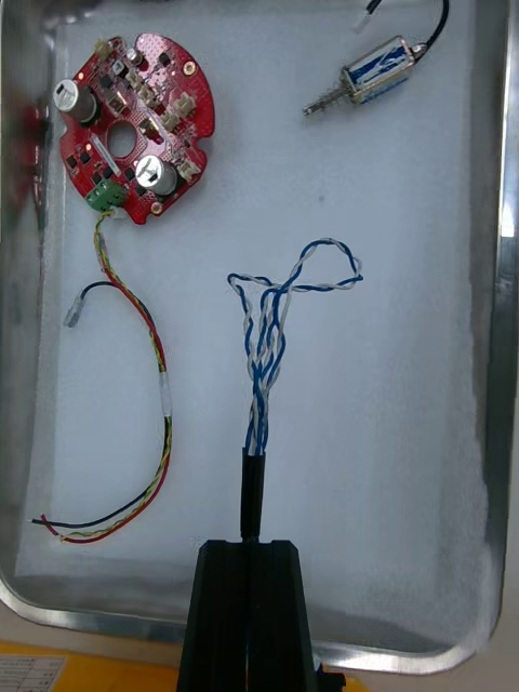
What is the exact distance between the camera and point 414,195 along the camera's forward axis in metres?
0.211

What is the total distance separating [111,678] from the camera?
234 millimetres

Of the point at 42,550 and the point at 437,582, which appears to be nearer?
the point at 437,582

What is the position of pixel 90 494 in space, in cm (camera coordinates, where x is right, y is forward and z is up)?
(-9.0, 23.9, -8.4)

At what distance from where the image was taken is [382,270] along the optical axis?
0.703 feet

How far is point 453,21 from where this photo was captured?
206 millimetres

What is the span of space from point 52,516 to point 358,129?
0.268 meters

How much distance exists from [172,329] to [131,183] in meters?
0.080

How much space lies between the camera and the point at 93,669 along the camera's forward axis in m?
0.239

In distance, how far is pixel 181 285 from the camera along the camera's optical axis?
0.229 m

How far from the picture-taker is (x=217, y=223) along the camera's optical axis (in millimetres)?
225

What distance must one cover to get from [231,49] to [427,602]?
30.3cm

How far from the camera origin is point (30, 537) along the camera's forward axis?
23.6 centimetres

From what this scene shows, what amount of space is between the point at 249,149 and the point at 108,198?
0.078m

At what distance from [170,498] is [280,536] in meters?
0.063

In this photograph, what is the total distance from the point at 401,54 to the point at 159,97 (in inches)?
4.66

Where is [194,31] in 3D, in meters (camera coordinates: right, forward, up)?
(-0.030, 0.223, 0.166)

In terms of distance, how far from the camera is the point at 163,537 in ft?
0.767

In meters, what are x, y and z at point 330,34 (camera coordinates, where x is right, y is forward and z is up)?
(0.041, 0.214, 0.158)
